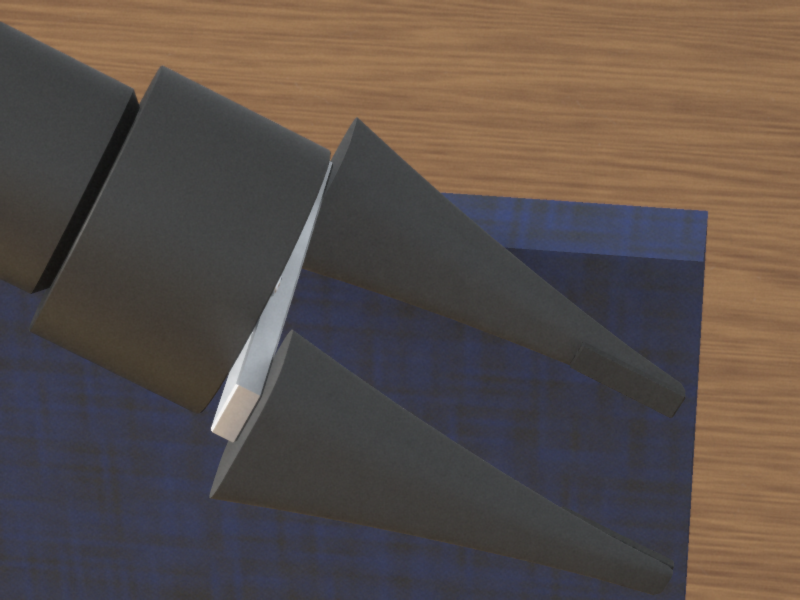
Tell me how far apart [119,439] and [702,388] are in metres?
1.429

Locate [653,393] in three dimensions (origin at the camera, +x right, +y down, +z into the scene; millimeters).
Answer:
(60, 22, 740)

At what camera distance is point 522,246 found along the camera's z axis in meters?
0.762

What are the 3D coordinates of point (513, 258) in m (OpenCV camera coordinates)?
(0.027, -0.010, 0.744)

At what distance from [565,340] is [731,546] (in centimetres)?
137.7

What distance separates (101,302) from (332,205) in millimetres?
82

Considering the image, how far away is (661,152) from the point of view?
7.985 feet

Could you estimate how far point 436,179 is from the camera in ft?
7.913

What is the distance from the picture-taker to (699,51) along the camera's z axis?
253.8 centimetres

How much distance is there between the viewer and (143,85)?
2514 millimetres

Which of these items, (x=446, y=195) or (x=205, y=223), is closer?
(x=205, y=223)

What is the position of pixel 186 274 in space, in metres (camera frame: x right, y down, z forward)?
(-0.045, -0.005, 0.663)

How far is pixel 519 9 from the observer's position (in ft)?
8.492

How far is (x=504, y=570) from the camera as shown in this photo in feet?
2.725

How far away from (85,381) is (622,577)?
0.630 feet

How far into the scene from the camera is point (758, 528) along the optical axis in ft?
6.917

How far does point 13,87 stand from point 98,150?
22 millimetres

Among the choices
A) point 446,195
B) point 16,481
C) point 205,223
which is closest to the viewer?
point 205,223

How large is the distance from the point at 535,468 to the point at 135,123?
0.609ft

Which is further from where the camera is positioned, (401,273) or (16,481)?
(16,481)

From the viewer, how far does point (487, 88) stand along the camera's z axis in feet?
8.212

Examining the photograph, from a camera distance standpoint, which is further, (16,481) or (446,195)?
(16,481)

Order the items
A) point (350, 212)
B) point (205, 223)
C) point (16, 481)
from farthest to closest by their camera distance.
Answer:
point (16, 481), point (350, 212), point (205, 223)
